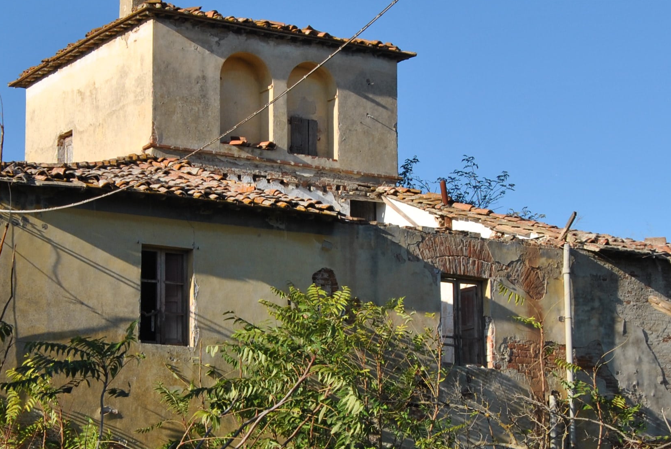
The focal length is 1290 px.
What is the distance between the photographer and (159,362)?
14.9 meters

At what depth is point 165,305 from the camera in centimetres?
1535

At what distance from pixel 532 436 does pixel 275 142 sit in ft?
28.5

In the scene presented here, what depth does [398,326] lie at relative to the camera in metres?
15.9

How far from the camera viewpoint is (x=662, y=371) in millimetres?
18603

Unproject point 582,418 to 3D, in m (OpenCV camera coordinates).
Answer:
(3.05, 2.41, 16.09)

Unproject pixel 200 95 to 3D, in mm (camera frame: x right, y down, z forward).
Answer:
(-2254, -2140, 21543)

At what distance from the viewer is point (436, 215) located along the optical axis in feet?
62.0

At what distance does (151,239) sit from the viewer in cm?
1525

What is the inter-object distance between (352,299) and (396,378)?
156 cm

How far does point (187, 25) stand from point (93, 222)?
7.56 m

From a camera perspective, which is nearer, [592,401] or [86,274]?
[86,274]

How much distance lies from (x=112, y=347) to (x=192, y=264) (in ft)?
21.6

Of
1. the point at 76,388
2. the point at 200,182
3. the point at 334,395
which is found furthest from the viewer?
the point at 200,182

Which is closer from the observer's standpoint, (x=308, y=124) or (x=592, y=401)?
(x=592, y=401)

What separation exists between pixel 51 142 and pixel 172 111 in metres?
3.69

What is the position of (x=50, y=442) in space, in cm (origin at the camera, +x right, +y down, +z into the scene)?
(-304, 232, 1354)

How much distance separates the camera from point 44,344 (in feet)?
28.6

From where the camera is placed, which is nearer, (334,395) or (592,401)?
(334,395)

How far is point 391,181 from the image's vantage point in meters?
23.6

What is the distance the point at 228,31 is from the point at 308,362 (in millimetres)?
13354

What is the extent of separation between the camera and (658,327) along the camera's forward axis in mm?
18710

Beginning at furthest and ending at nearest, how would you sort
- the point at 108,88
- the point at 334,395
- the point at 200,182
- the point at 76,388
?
the point at 108,88 > the point at 200,182 > the point at 76,388 > the point at 334,395
